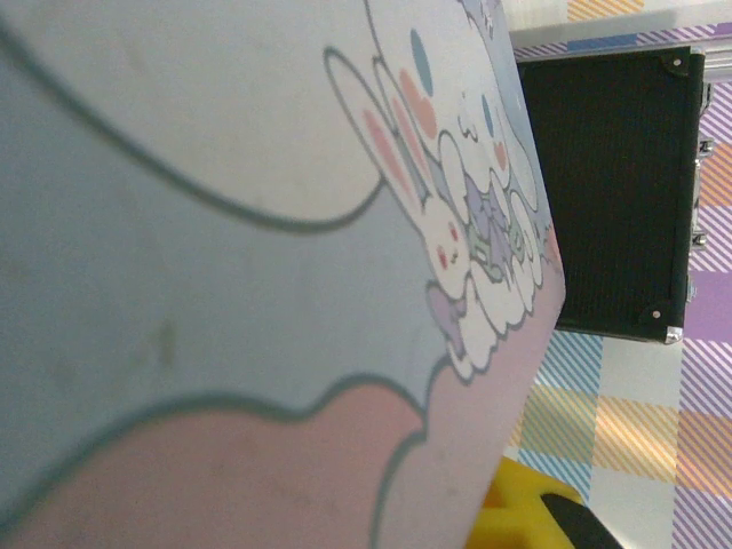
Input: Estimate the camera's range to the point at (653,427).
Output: Around 54.5 cm
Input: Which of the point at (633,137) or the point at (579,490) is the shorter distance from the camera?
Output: The point at (633,137)
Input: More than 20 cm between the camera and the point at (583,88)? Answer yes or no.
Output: Yes
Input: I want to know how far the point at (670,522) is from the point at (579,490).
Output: Around 9.7 cm
